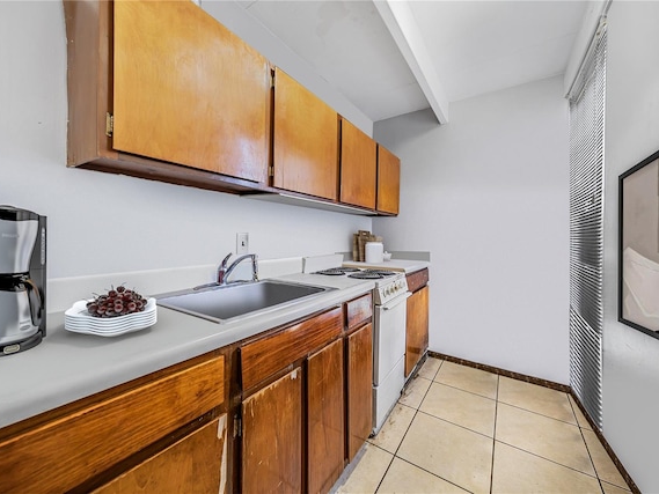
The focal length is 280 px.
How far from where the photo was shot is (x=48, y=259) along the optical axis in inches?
39.2

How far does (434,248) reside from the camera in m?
2.86

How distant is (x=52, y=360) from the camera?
2.05 ft

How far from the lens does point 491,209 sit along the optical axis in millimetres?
2557

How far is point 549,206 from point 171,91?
108 inches

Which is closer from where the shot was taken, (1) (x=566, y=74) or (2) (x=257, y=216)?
(2) (x=257, y=216)

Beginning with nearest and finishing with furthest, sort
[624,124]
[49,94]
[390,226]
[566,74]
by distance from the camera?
1. [49,94]
2. [624,124]
3. [566,74]
4. [390,226]

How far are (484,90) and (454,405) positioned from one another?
8.92 ft

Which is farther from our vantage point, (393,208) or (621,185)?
(393,208)

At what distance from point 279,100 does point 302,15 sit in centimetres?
73

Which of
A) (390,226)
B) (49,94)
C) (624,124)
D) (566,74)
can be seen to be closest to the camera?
(49,94)

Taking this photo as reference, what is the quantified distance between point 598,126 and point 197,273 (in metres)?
2.54

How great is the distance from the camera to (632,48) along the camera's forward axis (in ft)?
4.37

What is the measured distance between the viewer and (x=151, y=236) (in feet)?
4.18

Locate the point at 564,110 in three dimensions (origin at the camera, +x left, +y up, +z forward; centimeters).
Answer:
(-193, 112, 225)

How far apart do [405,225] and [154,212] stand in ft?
7.82

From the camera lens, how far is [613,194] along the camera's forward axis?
5.02 ft

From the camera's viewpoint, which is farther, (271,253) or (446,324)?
(446,324)

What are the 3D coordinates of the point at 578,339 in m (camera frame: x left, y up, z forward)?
(-1.88, -0.70, 2.07)

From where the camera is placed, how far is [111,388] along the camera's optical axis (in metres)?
0.61

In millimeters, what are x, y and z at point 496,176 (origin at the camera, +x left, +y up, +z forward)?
(-1532, 649, 2533)

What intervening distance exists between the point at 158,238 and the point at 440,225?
2456 millimetres

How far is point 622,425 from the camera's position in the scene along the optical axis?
56.0 inches
